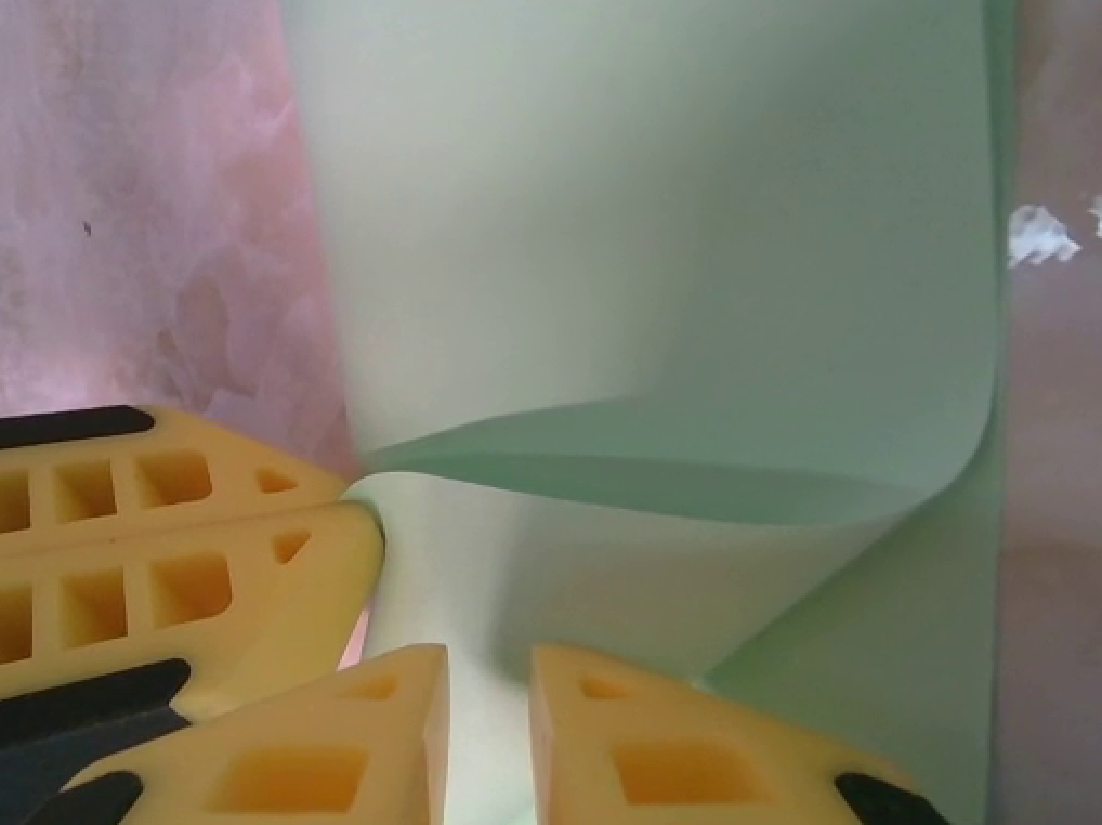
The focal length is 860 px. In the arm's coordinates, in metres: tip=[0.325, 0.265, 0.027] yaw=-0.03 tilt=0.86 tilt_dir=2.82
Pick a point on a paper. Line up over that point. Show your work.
Paper: at (644, 94)
Spot straight below the gripper: (585, 634)
Error right in the picture ≈ 0.006 m
Error up in the picture ≈ 0.062 m
Picture right, in the arm's axes = (cos(yaw), sin(yaw)) = (cos(-0.03), sin(-0.03)) = (1.000, -0.030)
Picture up, in the arm's axes = (-sin(yaw), cos(yaw)) = (0.030, 1.000)
Move = error right · picture right + error up · picture up = 0.006 · (1.000, -0.030) + 0.062 · (0.030, 1.000) = (0.008, 0.062) m
New position = tip + move = (0.325, 0.265) + (0.008, 0.062) = (0.333, 0.327) m
Length of the move = √(0.008² + 0.062²) = 0.063 m
Lined up already (within 0.02 m)? 0.063 ≥ 0.02, so no
